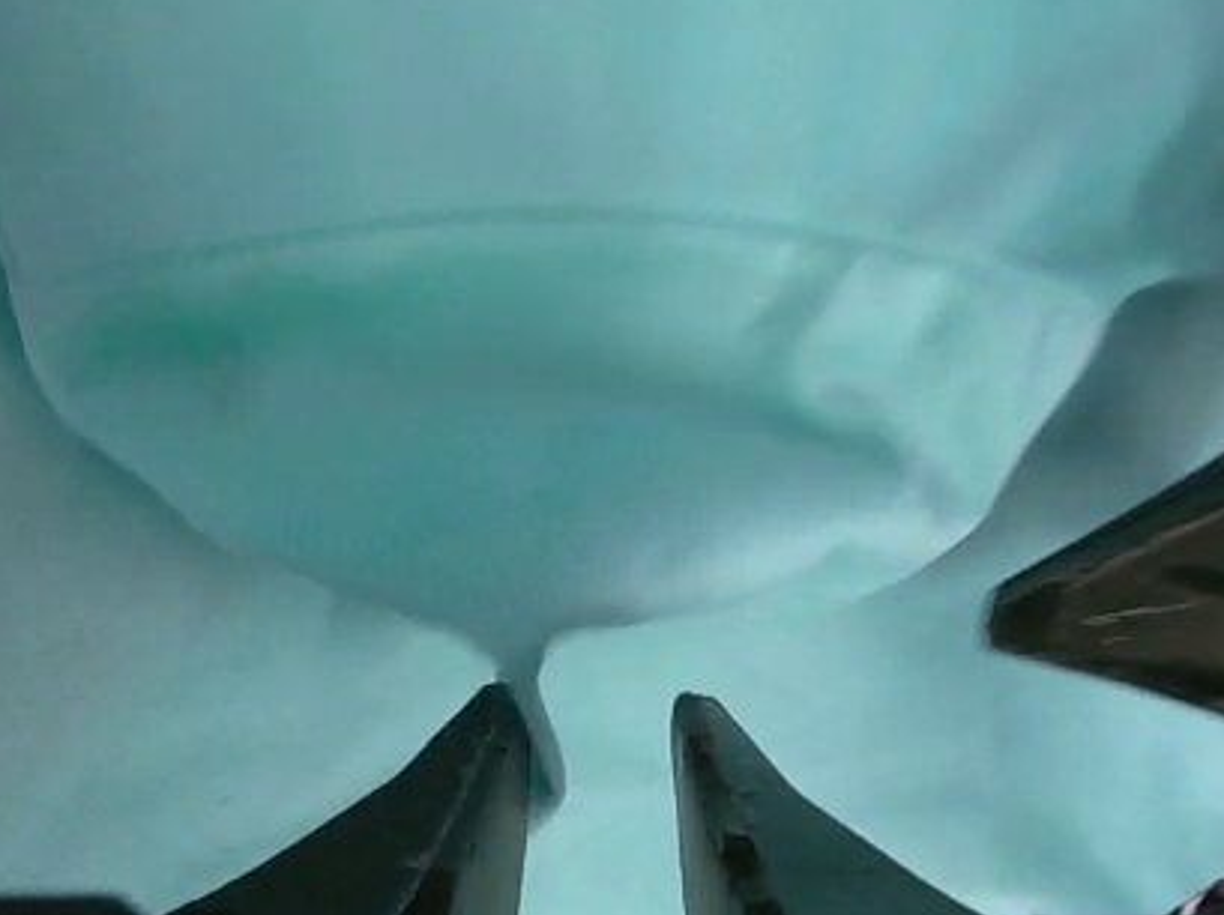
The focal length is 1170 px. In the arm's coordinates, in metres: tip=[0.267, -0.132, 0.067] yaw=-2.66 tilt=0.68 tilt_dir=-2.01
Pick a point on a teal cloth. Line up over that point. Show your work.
Teal cloth: pixel (261, 294)
Going straight down, the gripper lands at: (429, 562)
Offset right in the picture ≈ -0.020 m
Offset up in the picture ≈ 0.046 m
Picture right, in the arm's axes = (cos(yaw), sin(yaw)) = (cos(-2.66), sin(-2.66)) = (-0.886, -0.463)
Picture up, in the arm's axes = (-sin(yaw), cos(yaw)) = (0.463, -0.886)
Move = offset right × picture right + offset up × picture up = -0.020 × (-0.886, -0.463) + 0.046 × (0.463, -0.886) = (0.039, -0.031) m
New position = tip + move = (0.267, -0.132) + (0.039, -0.031) = (0.306, -0.163) m
Distance to move = √(0.039² + (-0.031)²) = 0.050 m
Already lined up (within 0.02 m)? 0.050 ≥ 0.02, so no
